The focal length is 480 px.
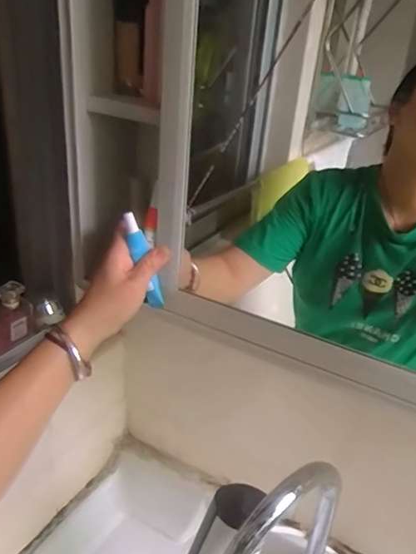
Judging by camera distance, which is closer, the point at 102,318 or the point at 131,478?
the point at 102,318

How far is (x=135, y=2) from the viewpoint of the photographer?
0.50m

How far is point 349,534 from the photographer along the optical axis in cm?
69.3

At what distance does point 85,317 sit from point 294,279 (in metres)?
0.49

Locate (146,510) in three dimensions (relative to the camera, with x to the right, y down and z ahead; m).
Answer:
(-0.101, 0.386, 0.794)

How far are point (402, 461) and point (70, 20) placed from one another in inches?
25.15

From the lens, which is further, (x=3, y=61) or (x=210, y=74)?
(x=210, y=74)

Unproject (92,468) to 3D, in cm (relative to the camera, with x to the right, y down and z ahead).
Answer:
(-18.8, 31.4, 79.0)

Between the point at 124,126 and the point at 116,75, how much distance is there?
5.5 cm

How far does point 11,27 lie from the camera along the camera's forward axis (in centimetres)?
64.3

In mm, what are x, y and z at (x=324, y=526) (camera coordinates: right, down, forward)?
(144, 309, 588)

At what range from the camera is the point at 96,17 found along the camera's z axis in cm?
49.5

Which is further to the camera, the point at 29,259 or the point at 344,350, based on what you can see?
the point at 29,259

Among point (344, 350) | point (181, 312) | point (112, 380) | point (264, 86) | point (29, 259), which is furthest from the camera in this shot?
point (264, 86)

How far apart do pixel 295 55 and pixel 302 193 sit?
0.47 metres

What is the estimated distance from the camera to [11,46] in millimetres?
659

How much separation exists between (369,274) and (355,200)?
0.13 metres

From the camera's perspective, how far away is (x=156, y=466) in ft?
2.72

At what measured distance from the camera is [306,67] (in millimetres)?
1173

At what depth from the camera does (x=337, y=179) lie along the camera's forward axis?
84.7 cm

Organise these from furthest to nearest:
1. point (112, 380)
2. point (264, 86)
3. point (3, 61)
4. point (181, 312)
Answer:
point (264, 86) > point (112, 380) > point (3, 61) > point (181, 312)

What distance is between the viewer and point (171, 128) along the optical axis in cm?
44.9

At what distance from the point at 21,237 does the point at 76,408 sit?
34.0 cm
